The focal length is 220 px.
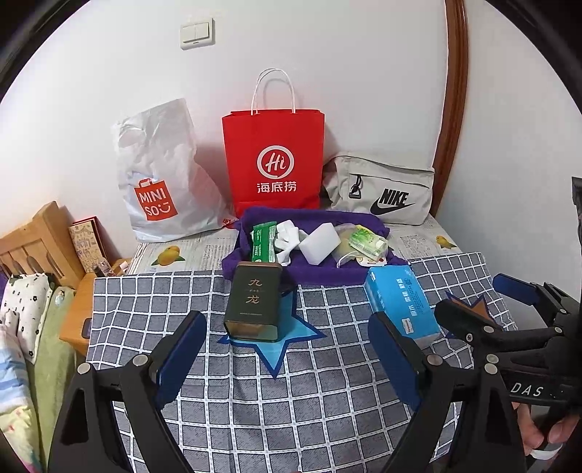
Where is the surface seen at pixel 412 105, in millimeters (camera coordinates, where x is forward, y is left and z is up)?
(521, -405, 475)

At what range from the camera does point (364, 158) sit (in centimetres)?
51.8

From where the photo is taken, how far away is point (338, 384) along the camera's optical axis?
27.9 centimetres

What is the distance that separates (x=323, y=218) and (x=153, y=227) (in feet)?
1.388

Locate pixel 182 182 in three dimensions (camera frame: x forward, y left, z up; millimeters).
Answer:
(402, 213, 142)

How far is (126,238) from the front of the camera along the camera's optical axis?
2.225ft

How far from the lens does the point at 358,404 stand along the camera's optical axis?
0.256m

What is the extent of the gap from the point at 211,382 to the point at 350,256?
13.58 inches

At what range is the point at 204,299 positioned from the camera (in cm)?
38.1

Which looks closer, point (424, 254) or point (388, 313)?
point (388, 313)

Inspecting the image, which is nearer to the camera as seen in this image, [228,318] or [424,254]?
[228,318]

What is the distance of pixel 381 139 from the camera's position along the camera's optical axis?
60.0 cm

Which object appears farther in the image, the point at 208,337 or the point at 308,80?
the point at 308,80

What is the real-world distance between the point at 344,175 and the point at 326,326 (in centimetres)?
38.5

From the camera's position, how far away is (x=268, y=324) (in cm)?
29.7

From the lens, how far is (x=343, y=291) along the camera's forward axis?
412mm

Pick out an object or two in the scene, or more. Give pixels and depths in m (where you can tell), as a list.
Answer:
- red paper bag (274, 160): 0.484 m
- wooden headboard (40, 244)
- white Miniso plastic bag (160, 182): 0.383 m
- white sponge block (320, 242): 0.449 m
- grey Nike pouch (382, 189): 0.534 m
- purple cloth (327, 273): 0.406 m

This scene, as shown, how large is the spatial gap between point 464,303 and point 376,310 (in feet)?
0.800
